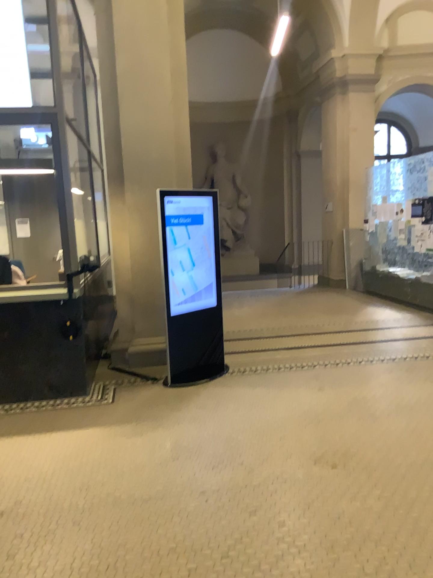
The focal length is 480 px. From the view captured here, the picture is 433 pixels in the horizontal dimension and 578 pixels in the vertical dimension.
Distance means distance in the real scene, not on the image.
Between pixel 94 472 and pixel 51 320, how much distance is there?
166 cm

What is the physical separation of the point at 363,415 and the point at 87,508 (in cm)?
210

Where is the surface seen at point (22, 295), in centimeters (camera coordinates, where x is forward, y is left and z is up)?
(414, 167, -11)

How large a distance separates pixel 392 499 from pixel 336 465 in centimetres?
43

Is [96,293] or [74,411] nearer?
[74,411]

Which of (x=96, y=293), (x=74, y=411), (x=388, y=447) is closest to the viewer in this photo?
(x=388, y=447)

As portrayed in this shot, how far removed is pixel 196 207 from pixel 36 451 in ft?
8.42

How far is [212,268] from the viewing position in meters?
4.89

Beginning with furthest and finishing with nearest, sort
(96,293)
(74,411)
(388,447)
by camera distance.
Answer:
(96,293) → (74,411) → (388,447)

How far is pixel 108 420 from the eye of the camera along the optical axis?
12.3 ft

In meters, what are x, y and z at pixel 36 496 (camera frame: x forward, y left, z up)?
(2.73, 1.03, -1.22)

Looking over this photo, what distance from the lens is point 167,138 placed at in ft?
16.3

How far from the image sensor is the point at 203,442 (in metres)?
3.29

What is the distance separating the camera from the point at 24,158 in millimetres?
4520

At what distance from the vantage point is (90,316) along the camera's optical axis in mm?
4344

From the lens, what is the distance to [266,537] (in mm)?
2305

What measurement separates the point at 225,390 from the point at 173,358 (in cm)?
57

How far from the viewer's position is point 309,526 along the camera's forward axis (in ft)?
7.79

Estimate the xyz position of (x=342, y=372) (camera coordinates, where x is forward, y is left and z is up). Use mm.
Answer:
(4609, -1227, -866)

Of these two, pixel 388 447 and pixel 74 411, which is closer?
pixel 388 447

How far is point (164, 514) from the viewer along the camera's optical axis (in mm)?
2504

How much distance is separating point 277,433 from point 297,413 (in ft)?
1.28
